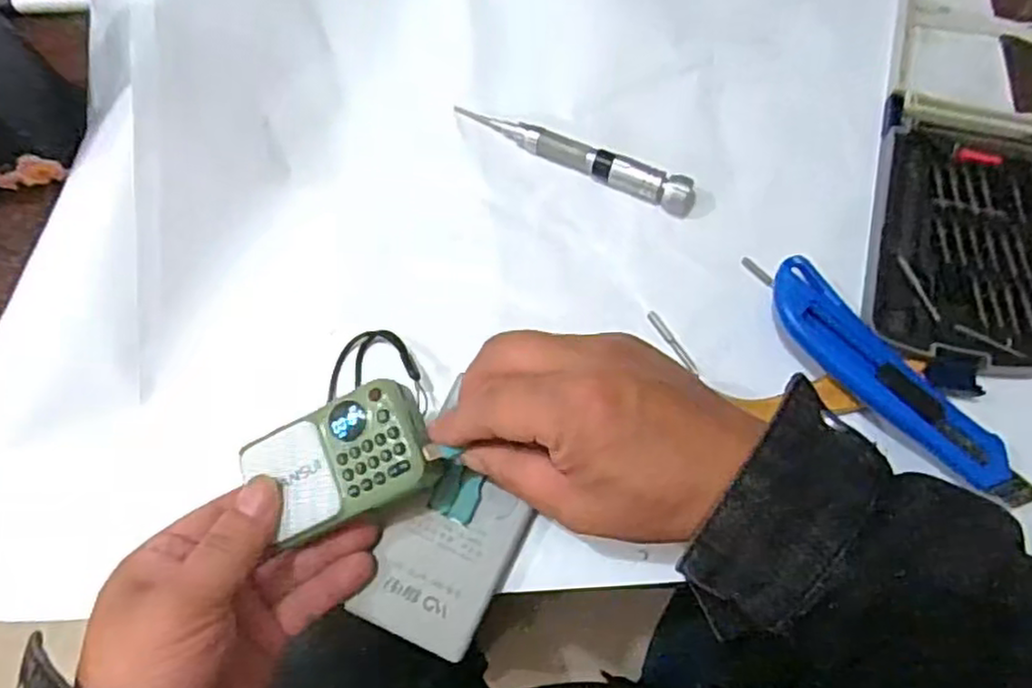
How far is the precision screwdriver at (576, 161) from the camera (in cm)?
41.7
